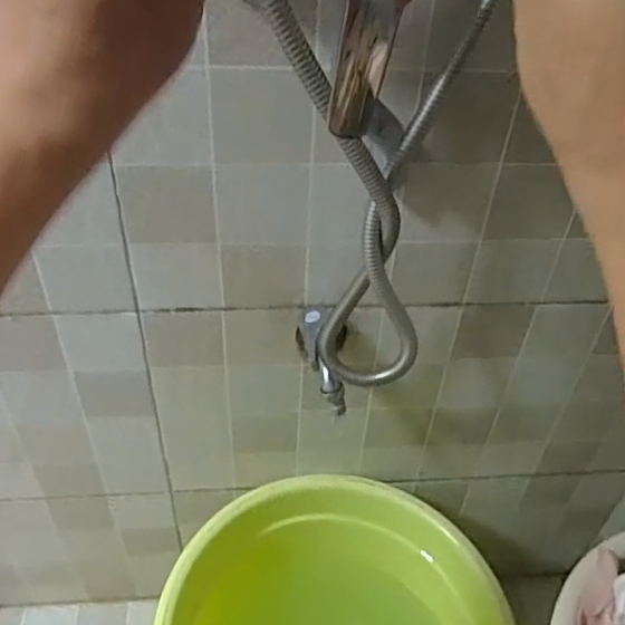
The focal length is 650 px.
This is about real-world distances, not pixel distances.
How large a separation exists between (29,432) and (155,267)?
0.898ft

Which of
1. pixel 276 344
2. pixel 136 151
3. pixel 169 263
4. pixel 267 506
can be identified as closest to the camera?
pixel 136 151

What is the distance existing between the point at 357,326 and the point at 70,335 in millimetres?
267

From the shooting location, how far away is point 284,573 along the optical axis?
835 mm

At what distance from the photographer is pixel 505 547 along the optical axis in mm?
918

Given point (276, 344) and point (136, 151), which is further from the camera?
point (276, 344)

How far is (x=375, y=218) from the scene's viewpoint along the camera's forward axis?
0.468 metres

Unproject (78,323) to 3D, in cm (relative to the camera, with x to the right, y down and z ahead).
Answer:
(-21.3, 1.0, 59.5)

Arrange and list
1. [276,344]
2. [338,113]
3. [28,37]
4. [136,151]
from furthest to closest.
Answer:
[276,344], [136,151], [338,113], [28,37]

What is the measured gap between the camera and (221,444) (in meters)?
0.729

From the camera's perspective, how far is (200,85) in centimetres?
45.4

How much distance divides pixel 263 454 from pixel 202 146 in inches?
15.26

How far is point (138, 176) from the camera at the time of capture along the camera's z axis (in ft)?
1.642

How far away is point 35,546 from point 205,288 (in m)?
0.505

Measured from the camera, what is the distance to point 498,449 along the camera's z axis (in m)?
0.774

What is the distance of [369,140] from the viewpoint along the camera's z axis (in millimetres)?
472

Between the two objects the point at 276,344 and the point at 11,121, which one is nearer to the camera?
the point at 11,121

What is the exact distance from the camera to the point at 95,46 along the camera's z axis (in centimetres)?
18.9

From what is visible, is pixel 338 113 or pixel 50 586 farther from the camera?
pixel 50 586

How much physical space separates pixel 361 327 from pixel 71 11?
46.6 centimetres

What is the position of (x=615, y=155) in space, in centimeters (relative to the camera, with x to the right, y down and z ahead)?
(9.0, -4.7, 19.5)

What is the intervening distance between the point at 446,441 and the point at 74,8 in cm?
66.9

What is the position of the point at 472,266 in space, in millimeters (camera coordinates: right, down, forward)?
(144, -42, 588)
